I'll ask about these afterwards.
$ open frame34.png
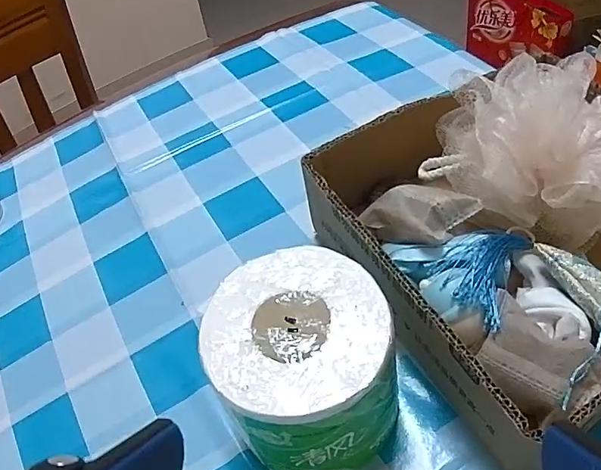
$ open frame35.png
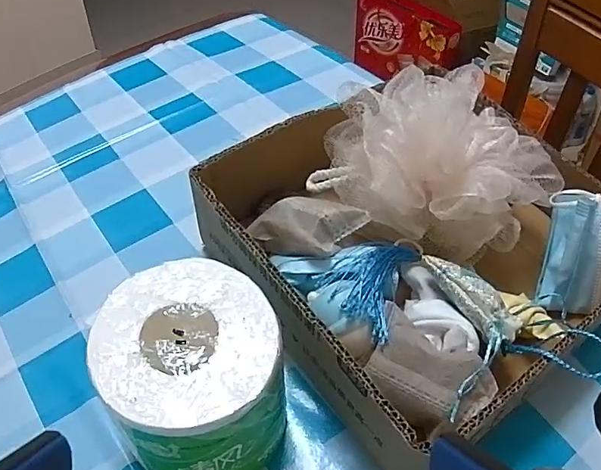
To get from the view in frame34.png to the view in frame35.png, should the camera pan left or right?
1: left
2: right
2
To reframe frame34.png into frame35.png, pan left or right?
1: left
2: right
2
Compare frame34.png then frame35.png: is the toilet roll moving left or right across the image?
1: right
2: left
2
